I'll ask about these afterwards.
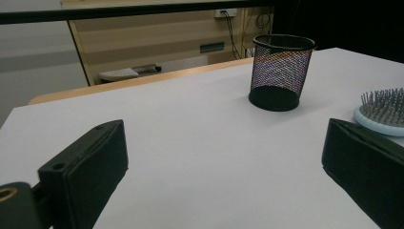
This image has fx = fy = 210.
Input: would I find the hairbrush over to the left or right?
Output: Right.
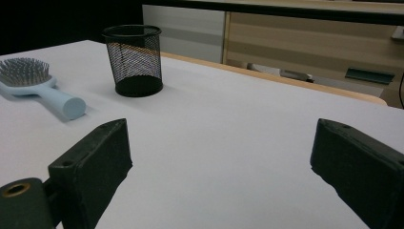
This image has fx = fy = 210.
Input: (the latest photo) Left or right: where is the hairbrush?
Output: Left.
